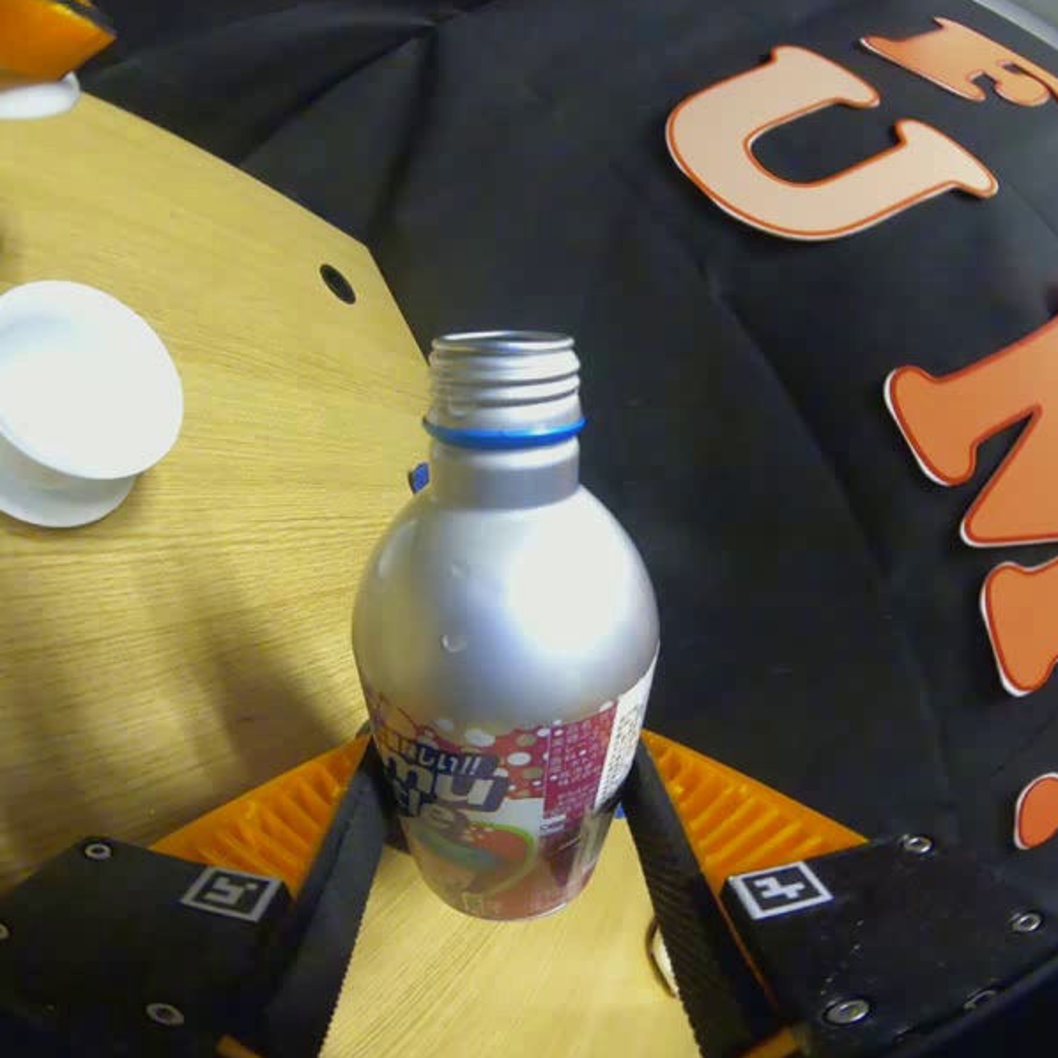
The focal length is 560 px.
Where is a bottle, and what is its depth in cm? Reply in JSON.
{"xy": [506, 623], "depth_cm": 8.6}
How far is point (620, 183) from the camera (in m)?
0.413
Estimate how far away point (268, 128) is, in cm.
47.9
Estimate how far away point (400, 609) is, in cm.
9.2
